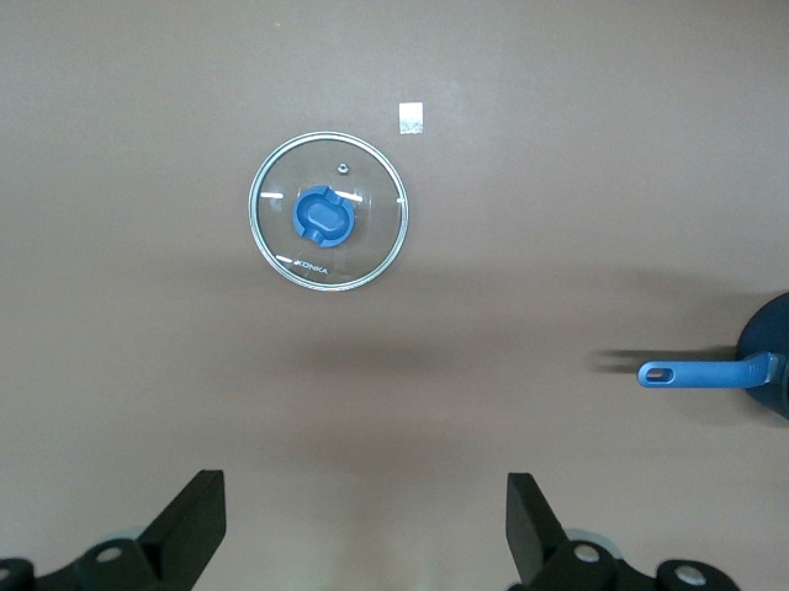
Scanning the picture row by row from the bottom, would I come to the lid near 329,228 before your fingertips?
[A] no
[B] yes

A

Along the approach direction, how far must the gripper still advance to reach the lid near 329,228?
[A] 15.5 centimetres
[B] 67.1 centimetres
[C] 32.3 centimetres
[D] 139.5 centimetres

C

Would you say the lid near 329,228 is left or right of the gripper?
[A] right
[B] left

B

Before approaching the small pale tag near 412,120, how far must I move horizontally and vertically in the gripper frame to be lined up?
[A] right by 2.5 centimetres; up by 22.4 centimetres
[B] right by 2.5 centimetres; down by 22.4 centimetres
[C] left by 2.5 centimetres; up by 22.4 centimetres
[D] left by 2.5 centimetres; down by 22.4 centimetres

A

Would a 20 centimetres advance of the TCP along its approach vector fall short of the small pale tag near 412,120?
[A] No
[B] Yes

B

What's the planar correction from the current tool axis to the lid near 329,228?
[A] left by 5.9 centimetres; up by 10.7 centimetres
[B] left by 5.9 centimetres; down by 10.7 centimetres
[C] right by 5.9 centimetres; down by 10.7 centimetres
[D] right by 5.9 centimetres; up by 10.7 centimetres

A

